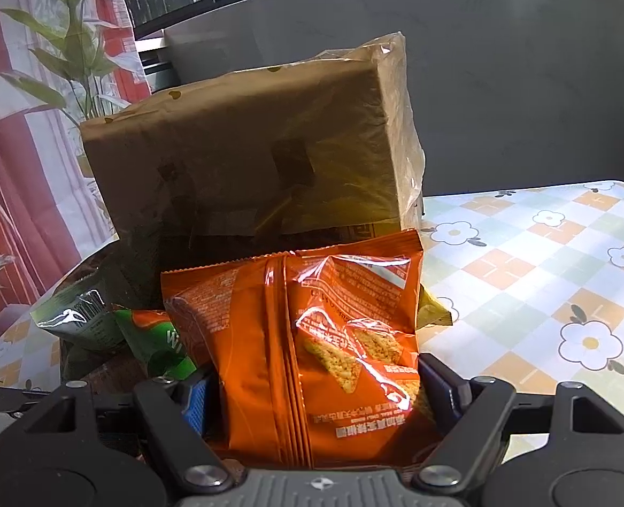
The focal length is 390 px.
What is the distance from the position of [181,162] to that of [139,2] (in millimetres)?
1768

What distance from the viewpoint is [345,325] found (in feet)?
0.376

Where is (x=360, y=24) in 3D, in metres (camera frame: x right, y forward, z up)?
(0.176, 1.303, 0.851)

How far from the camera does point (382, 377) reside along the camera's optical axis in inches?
4.11

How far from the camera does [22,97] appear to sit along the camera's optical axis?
545 mm

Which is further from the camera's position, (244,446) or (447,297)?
(447,297)

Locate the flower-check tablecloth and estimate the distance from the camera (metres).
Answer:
(566, 284), 0.315 metres

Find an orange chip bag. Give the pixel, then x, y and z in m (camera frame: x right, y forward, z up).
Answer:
(325, 338), at (0.004, 0.109, -0.024)

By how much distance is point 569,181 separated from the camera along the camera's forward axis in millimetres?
1465

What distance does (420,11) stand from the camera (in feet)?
4.067

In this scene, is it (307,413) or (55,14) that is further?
(55,14)

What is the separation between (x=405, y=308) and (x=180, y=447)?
8.1 cm

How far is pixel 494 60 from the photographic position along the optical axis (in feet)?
4.205

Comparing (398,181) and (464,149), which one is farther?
(464,149)

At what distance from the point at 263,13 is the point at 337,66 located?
4.490ft

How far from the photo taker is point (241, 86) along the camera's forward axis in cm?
25.7

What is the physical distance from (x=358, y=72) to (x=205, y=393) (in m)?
0.209

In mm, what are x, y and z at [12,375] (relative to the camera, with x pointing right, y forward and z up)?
(-384, 385, -153)

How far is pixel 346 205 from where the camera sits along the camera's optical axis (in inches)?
11.27
